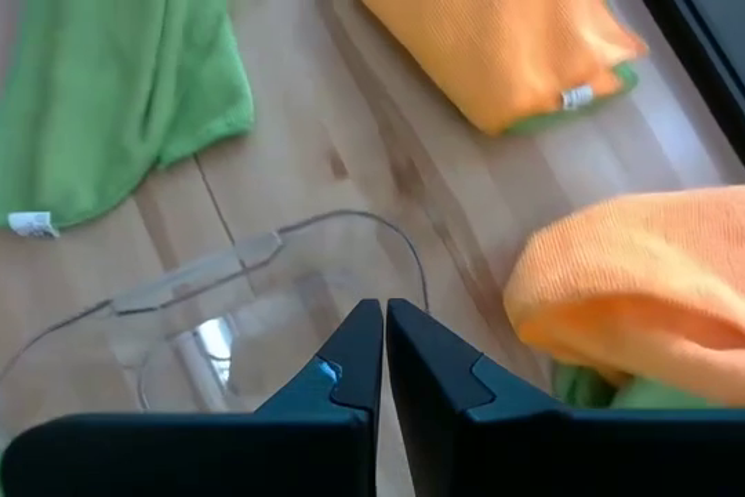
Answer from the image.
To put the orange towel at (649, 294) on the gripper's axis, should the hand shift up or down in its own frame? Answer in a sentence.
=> To aim directly at the orange towel at (649, 294), the end effector must shift, in its own frame, down.
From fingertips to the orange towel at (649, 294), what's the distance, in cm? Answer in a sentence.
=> The orange towel at (649, 294) lies roughly 17 cm from the fingertips.
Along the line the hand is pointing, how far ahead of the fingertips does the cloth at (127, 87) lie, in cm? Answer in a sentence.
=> To be level with the cloth at (127, 87), the gripper must still advance 19 cm.
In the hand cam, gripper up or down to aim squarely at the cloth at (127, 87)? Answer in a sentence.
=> To be aimed dead at the cloth at (127, 87), I should move in my camera view up.
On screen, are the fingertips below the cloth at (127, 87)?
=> Yes.
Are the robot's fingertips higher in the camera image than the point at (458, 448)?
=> Yes.
